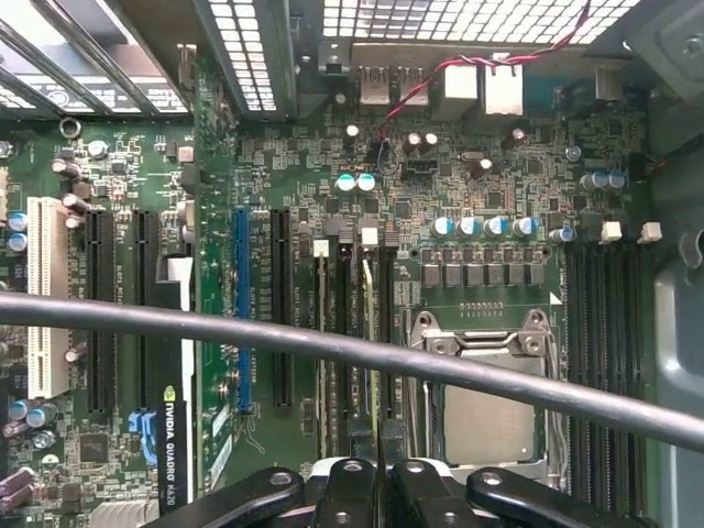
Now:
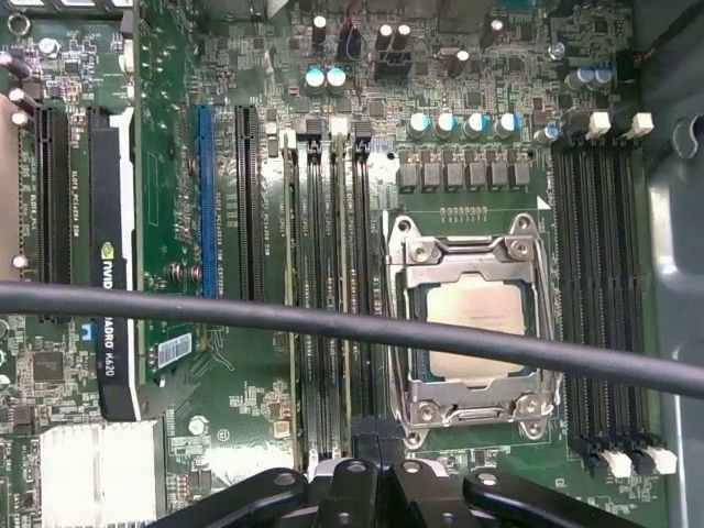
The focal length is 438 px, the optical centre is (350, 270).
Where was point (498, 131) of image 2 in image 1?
[516, 231]
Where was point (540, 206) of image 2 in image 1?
[553, 301]
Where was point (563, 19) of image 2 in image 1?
[581, 122]
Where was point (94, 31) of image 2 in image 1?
[138, 132]
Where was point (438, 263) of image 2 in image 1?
[456, 357]
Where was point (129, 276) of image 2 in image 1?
[188, 416]
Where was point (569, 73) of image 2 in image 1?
[584, 174]
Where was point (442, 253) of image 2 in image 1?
[460, 348]
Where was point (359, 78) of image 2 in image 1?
[386, 179]
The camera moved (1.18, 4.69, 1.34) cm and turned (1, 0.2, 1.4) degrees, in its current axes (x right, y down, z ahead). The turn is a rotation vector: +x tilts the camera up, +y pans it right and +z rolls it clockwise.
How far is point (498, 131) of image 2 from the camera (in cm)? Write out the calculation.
Same point in image 1: (516, 231)
Lens distortion: small
Corrected for the turn = (516, 231) rotated by (-1, -0.2, -1.4) degrees = (513, 235)
Shift in y = 235 − 131 = 104 px
Pixels from centre = 235 − 270 = -35 px
Depth = (focal length × move down − pixels from centre × move ahead) ÷ shift = (438 × 4.69 − (-35) × 1.34) ÷ 104 = (2054.22 − (-46.9)) ÷ 104 = 2101.12 ÷ 104 = 20.2 cm
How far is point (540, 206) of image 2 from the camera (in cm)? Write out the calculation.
Same point in image 1: (553, 301)
Lens distortion: small
Corrected for the turn = (553, 301) rotated by (-1, -0.2, -1.4) degrees = (552, 304)
Shift in y = 304 − 206 = 98 px
Pixels from centre = 304 − 270 = 34 px
Depth = (focal length × move down − pixels from centre × move ahead) ÷ shift = (438 × 4.69 − 34 × 1.34) ÷ 98 = (2054.22 − 45.56) ÷ 98 = 2008.66 ÷ 98 = 20.5 cm
